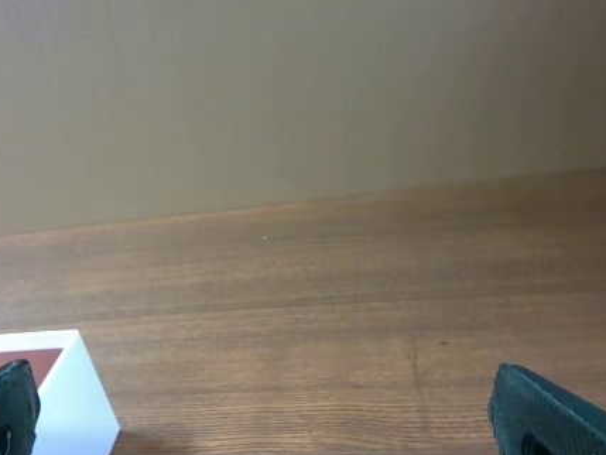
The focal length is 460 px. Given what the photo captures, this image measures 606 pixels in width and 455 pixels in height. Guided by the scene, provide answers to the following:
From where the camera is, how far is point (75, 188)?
0.621m

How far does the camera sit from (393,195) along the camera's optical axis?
0.610 m

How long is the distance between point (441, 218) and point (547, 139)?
0.600 feet

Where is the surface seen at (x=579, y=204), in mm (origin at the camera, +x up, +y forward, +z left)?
(27, 534, -309)

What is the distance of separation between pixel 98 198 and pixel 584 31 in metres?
0.639

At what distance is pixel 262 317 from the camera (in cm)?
41.8

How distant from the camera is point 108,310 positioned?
45.4cm

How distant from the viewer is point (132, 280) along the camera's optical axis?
499mm

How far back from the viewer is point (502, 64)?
54.7 centimetres

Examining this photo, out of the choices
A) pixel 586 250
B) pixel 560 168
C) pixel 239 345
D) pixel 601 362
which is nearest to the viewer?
pixel 601 362

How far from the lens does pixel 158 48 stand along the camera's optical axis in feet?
1.754

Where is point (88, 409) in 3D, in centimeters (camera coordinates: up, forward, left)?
(-11.3, 27.7, 13.4)

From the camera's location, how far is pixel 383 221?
0.551 metres

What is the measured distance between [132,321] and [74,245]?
8.98 inches

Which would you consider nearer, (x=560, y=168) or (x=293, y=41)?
(x=293, y=41)

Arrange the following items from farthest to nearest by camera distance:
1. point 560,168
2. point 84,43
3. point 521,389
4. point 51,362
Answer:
point 560,168, point 84,43, point 51,362, point 521,389

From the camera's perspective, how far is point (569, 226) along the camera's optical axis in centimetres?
49.4

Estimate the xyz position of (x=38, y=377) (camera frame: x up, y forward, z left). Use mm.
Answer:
(-101, 294, 176)

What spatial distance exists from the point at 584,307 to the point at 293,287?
24.5 centimetres

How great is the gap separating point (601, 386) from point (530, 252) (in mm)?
168

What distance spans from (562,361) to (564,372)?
1.1cm

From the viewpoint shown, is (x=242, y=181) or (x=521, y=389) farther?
(x=242, y=181)

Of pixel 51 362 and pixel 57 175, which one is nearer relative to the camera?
pixel 51 362
